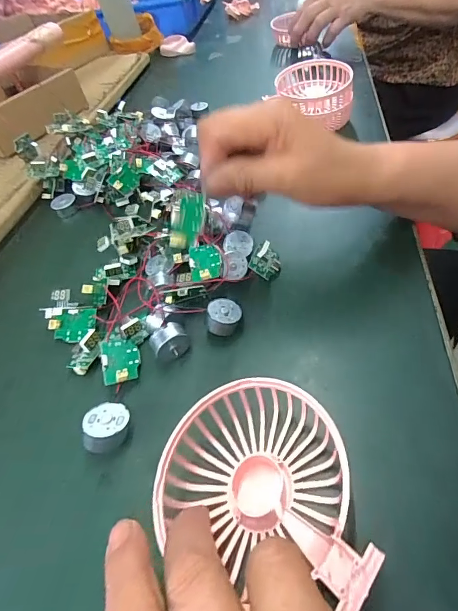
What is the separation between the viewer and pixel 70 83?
0.460 meters

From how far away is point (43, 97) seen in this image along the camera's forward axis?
43.6 centimetres

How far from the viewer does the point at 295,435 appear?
235mm

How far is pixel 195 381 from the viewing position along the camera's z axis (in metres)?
0.280

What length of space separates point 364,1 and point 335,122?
294 millimetres

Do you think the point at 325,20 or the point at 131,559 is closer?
the point at 131,559

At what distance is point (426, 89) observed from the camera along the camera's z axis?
0.648m

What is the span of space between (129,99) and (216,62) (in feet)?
0.568

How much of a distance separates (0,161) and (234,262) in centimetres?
32.8

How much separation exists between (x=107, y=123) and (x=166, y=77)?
0.317m

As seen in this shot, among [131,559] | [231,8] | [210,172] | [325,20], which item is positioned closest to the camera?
[131,559]

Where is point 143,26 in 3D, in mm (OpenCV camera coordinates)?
(-161, -519, 626)

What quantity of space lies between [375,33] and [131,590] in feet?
2.940

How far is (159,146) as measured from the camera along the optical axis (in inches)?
16.29

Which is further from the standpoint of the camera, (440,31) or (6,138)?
(440,31)

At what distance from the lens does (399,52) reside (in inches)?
25.20

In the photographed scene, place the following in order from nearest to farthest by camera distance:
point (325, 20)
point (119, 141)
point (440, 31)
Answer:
point (119, 141)
point (325, 20)
point (440, 31)

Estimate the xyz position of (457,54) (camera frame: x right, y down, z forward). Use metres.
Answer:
(0.443, -0.486, 0.584)

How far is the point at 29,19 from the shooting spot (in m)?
0.656

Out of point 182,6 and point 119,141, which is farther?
point 182,6

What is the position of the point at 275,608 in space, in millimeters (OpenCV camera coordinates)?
(17, 92, 144)

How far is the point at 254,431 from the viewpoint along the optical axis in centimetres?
24.0

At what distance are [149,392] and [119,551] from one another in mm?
108
